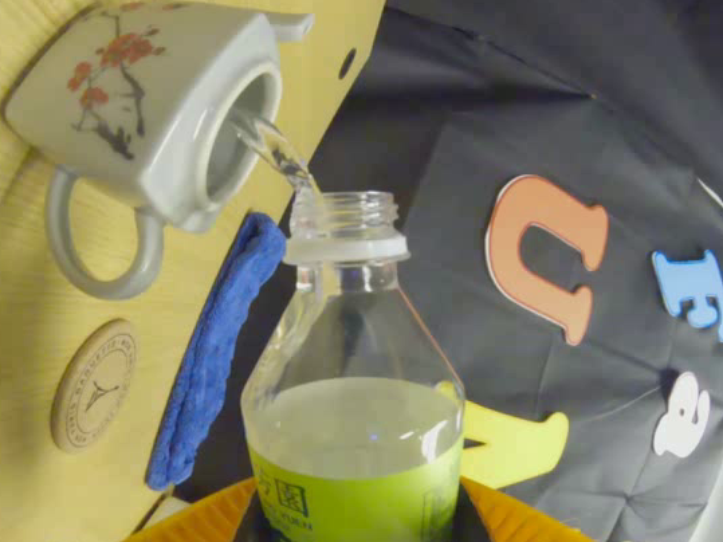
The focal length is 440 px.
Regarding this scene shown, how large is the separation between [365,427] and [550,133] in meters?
1.019

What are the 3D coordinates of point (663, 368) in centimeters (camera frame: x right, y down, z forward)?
(77.3, 27.2, 87.7)

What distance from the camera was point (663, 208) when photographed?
3.260 ft

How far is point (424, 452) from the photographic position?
0.096 meters

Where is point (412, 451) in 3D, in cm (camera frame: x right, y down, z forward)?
(1.2, 4.9, 9.5)

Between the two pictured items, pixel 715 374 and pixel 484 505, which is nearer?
pixel 484 505

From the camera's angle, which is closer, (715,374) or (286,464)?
(286,464)

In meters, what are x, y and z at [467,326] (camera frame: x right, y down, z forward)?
(0.189, 0.111, 0.744)

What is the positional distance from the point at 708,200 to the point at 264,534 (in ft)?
5.242

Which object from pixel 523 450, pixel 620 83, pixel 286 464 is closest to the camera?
pixel 286 464

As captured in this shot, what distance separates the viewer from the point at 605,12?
0.679 m

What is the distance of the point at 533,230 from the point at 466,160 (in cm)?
21.3

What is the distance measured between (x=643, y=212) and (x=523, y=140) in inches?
16.55

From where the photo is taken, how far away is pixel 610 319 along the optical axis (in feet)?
2.792

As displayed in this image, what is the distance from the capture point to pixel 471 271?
77.3 centimetres

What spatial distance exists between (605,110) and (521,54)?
12.38 inches

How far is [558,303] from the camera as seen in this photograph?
817mm

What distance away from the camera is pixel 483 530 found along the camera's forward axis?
0.309 ft

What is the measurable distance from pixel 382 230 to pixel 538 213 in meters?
0.832

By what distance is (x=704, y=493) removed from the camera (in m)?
0.844

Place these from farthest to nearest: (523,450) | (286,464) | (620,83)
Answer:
(620,83)
(523,450)
(286,464)

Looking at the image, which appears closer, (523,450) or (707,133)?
(523,450)

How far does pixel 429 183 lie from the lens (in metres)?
0.793
